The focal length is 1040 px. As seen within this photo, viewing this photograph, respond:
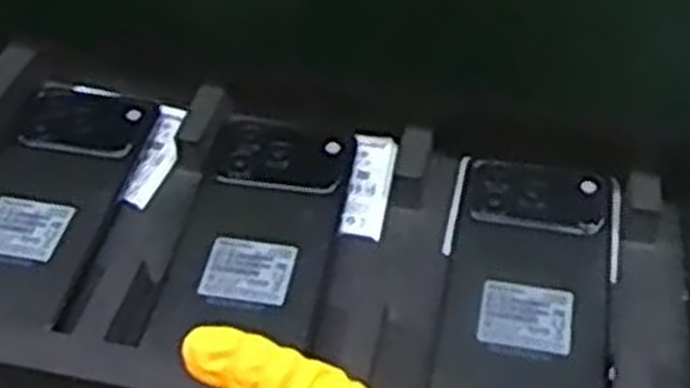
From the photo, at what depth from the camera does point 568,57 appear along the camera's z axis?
881 millimetres

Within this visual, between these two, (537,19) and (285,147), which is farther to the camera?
(537,19)

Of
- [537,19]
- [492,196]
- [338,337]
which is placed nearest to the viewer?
[338,337]

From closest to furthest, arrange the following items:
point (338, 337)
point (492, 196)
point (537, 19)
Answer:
point (338, 337), point (492, 196), point (537, 19)

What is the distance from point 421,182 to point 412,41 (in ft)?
1.157

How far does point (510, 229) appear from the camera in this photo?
0.512m

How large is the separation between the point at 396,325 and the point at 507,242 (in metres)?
0.074

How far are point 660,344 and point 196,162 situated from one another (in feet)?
0.810

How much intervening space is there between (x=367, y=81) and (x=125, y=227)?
400mm

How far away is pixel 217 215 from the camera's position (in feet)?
1.693

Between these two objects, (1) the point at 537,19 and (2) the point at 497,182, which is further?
(1) the point at 537,19

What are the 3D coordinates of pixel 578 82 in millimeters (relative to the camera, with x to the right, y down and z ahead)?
(199, -95, 888)

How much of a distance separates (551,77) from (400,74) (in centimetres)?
12.9

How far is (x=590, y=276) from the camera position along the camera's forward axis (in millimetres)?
492

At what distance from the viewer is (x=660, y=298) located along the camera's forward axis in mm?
485

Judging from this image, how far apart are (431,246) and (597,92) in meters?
0.427

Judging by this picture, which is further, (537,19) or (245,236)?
(537,19)

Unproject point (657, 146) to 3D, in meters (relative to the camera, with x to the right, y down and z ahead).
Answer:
(0.266, -0.041, 0.887)

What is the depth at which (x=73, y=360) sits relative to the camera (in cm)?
44.9

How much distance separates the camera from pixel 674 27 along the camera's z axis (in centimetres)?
86.1

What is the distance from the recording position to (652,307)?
0.480 m

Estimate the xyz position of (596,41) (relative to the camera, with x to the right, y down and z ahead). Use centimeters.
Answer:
(21.2, -12.8, 87.2)

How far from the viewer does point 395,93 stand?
88.8cm
